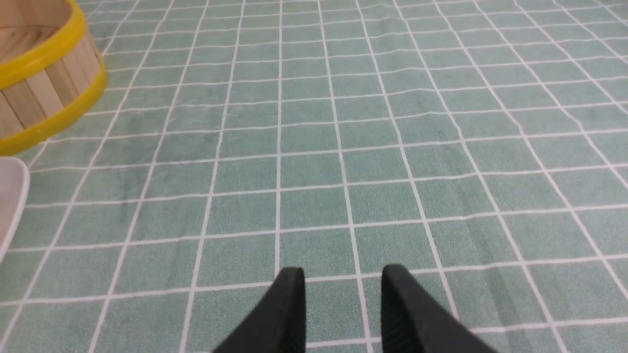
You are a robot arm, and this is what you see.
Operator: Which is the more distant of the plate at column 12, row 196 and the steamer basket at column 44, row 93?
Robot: The steamer basket
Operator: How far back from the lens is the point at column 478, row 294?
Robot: ~24.6 centimetres
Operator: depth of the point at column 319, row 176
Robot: ~32.4 centimetres
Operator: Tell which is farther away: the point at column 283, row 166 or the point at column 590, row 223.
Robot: The point at column 283, row 166
